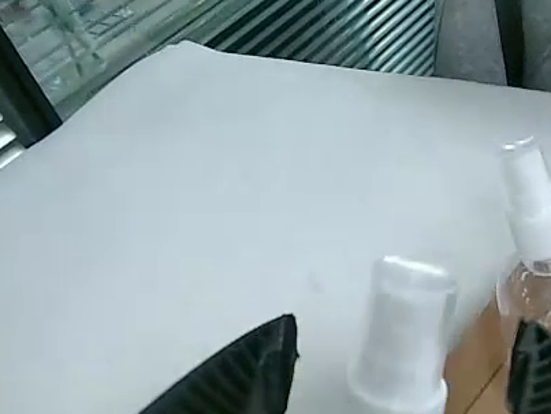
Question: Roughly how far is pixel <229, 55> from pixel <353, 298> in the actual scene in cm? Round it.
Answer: About 41 cm.

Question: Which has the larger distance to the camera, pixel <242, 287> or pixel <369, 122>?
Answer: My answer is pixel <369, 122>.

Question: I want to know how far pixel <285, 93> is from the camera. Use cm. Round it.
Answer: About 61 cm from the camera.

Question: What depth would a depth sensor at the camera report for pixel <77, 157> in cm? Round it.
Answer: 62 cm.

